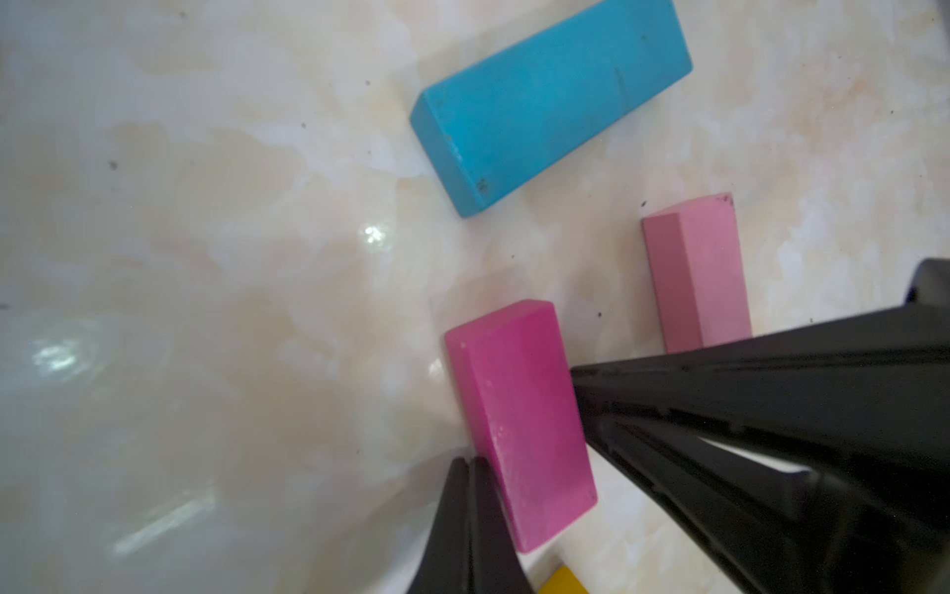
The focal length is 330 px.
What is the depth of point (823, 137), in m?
0.164
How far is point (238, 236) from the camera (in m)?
0.075
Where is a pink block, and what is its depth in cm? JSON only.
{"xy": [690, 233], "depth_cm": 10.7}
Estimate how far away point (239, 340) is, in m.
0.076
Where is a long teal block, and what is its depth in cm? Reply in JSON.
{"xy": [506, 116], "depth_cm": 8.3}
